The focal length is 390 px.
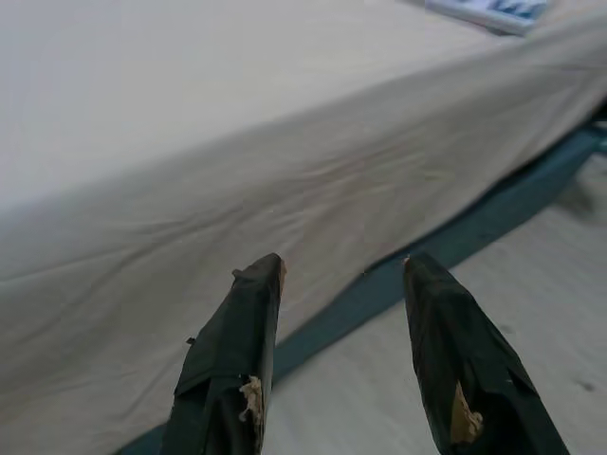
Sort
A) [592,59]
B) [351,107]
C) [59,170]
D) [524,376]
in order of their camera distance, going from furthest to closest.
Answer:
[592,59]
[351,107]
[59,170]
[524,376]

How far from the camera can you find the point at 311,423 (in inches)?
20.26

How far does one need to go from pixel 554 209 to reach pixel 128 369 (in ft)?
3.020

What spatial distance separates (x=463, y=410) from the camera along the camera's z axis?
0.219ft

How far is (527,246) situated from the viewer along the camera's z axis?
802mm

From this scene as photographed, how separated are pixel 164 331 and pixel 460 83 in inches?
12.39

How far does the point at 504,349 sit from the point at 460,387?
1.1cm

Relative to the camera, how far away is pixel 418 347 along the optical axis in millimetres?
88

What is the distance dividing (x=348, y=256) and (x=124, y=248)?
207 mm

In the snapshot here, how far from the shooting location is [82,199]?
0.200 metres

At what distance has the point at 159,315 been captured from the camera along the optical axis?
259 mm

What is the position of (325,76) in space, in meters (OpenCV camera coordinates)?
(0.015, -0.108, 0.282)

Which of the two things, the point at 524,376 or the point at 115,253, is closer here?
the point at 524,376

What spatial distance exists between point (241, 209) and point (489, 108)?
0.899 feet

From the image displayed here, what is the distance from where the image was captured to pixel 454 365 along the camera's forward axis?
0.228 ft

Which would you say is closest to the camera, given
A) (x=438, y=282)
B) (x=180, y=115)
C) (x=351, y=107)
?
(x=438, y=282)

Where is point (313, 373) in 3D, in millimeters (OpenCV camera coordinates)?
(12, 217, 554)

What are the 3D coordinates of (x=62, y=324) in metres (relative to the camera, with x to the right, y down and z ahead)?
(-0.140, 0.059, 0.220)

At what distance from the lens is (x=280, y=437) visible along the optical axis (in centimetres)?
50.0

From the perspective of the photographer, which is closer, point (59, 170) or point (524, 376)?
point (524, 376)

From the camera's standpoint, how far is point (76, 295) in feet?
0.706

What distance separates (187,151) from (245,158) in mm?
37

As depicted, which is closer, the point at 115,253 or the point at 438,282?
the point at 438,282
